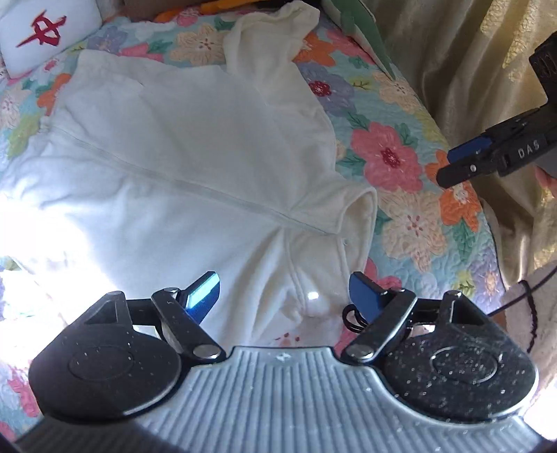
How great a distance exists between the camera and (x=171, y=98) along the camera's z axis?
0.402 m

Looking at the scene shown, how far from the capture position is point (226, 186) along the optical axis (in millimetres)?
373

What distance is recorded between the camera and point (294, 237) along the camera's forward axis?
1.181 ft

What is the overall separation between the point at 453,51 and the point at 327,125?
62.0 centimetres

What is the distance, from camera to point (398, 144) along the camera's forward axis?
19.55 inches

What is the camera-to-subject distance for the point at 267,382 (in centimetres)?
5.1

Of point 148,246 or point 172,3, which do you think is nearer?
point 148,246

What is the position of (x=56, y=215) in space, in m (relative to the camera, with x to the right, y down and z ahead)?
(-0.352, 0.000, 0.296)

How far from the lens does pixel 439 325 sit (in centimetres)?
6.6

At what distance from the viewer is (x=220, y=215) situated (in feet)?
1.170

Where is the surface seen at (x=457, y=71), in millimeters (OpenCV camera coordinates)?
(528, -430, 561)

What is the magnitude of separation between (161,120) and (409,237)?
0.468m

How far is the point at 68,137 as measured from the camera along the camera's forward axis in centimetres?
34.0

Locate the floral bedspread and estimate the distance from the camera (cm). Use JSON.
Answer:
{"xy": [393, 156], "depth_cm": 48.1}

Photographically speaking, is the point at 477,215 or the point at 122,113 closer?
the point at 122,113

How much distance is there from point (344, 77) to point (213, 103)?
314mm

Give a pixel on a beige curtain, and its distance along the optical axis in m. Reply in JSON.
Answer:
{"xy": [469, 62], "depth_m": 0.508}

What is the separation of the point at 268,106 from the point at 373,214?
0.256 metres

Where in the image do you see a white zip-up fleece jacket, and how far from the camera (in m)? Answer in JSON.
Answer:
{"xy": [195, 146], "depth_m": 0.386}

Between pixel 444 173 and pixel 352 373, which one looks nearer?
pixel 352 373
